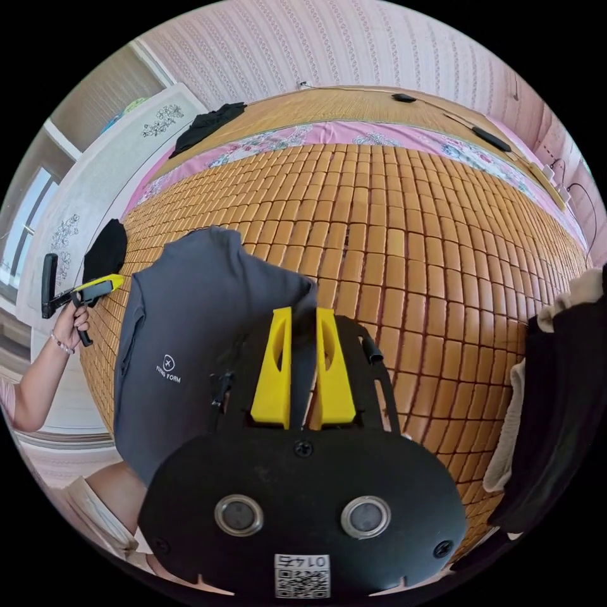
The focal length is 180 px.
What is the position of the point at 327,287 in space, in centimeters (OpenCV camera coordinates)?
(2.4, -2.2, 17.7)

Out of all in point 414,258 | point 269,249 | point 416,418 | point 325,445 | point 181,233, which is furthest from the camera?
point 181,233

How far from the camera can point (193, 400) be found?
182mm

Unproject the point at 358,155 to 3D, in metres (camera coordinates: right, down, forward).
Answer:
(0.095, -0.264, 0.229)

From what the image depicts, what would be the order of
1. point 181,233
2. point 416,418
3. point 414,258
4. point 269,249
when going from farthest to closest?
point 181,233 → point 269,249 → point 414,258 → point 416,418

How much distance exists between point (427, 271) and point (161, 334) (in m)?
0.359

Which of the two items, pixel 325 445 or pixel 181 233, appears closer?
pixel 325 445

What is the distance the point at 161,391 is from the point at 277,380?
0.249m

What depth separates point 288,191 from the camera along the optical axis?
23.4 cm

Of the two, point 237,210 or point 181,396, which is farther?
point 237,210

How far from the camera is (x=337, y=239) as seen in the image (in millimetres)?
189

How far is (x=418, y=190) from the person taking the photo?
0.602 feet

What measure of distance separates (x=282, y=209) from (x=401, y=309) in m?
0.198

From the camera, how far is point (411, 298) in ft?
0.498

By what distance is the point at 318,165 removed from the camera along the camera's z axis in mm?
238

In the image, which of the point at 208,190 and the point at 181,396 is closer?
the point at 181,396

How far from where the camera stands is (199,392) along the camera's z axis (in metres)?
0.184

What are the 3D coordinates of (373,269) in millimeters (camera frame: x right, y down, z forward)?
(71, -40, 169)

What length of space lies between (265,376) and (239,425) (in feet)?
0.076

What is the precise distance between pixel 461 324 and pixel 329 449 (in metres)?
0.174

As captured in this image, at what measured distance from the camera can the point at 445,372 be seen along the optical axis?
0.413 ft

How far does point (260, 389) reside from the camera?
0.219ft

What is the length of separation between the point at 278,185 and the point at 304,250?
14.5cm
